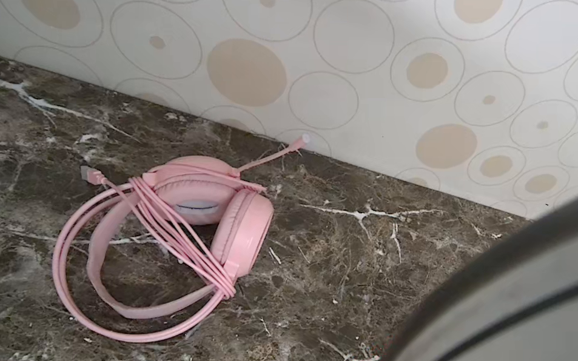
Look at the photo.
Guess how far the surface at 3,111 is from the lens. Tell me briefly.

Roughly 58.9 cm.

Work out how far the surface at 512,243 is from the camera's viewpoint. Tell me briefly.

5.8 cm, roughly.

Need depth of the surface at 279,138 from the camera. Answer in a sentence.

I'd estimate 69.4 cm.

